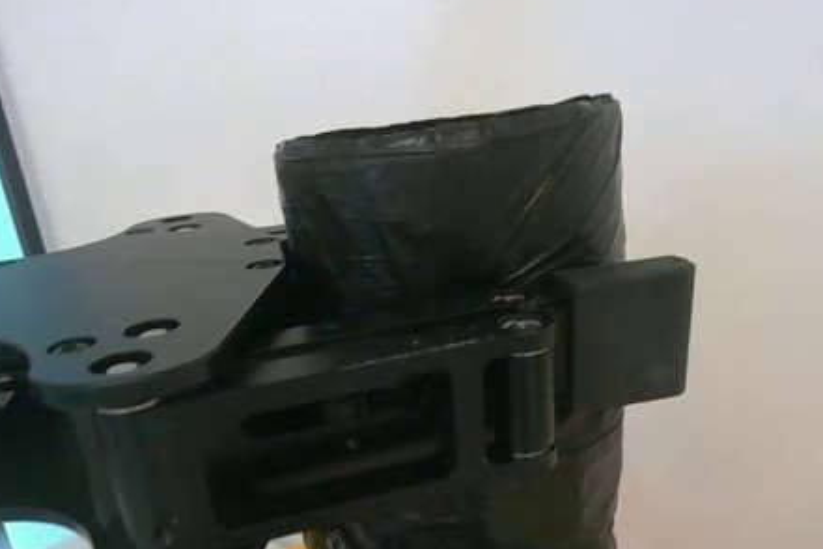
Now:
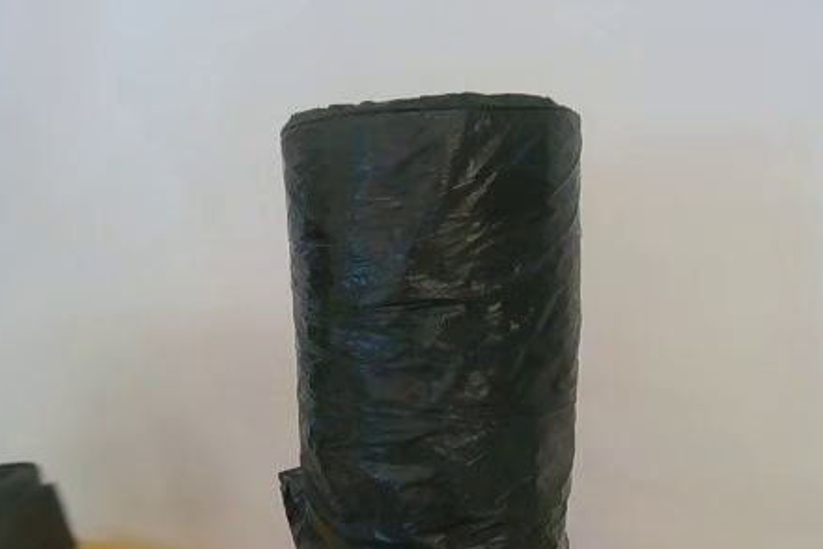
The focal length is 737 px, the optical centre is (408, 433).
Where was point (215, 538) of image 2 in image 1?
hidden
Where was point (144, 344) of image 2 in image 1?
hidden
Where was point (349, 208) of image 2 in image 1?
moved
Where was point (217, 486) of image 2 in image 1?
hidden
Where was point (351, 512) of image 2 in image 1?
on the gripper
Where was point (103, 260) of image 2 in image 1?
hidden
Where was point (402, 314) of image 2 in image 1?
moved
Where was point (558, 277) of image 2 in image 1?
on the gripper
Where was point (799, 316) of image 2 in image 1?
out of view
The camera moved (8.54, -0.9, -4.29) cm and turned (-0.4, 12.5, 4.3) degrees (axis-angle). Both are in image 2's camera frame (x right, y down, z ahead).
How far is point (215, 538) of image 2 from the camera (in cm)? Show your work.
Match in image 1: hidden, so can't triangulate
Depth ≈ 51.1 cm
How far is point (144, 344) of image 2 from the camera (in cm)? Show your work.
Match in image 1: hidden, so can't triangulate
Depth ≈ 45.7 cm
